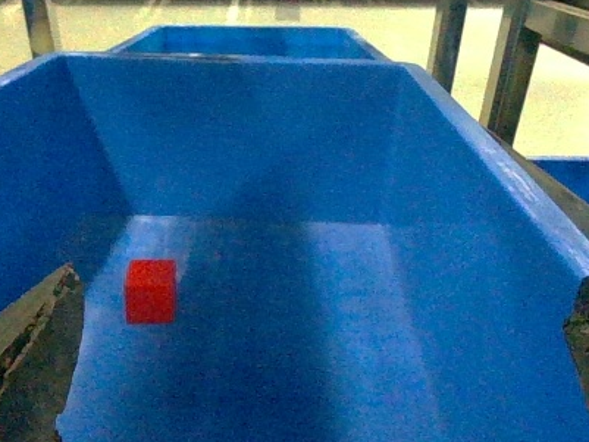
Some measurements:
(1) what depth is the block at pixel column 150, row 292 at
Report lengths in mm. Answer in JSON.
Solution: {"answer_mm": 435}
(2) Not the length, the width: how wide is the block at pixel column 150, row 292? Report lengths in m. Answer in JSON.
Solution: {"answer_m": 0.038}
